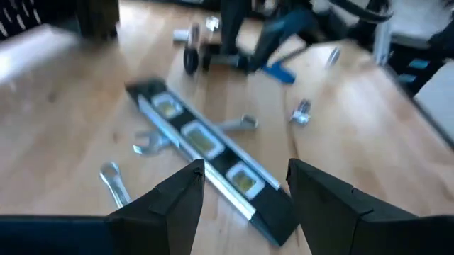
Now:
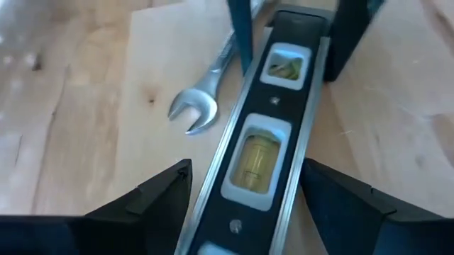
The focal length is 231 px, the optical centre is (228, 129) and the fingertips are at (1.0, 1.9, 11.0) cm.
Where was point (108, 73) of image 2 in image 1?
[95, 116]
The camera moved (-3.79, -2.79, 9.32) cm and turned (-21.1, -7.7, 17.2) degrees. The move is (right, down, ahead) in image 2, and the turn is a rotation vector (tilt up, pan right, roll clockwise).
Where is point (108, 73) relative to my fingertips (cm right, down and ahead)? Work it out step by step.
In image 1: (95, 116)
Lens distortion: small
Without the rotation = (95, 116) rotated by (21.1, 7.7, -17.2) degrees = (117, 67)
Parallax in x = 117 - 108 = 9 px, too small to triangulate
Estimated depth: about 16.1 cm
Right of the camera = (x - centre x) * depth / focal length = (108 - 228) * 16.1 / 231 = -8.4 cm
Down from the camera = (y - centre y) * depth / focal length = (73 - 129) * 16.1 / 231 = -3.9 cm
Offset = (right, down, depth) - fingertips = (-8.4, -3.9, 16.1) - (1.0, 1.9, 11.0) = (-9.4, -5.8, 5.1) cm
Is that point where the fingertips would close? no
